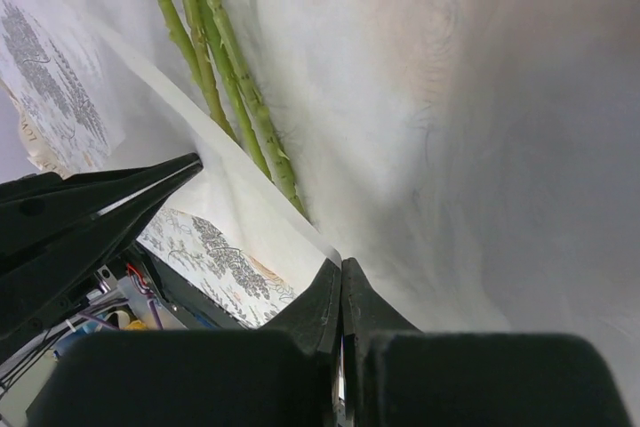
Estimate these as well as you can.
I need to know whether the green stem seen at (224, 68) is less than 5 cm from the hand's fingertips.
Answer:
No.
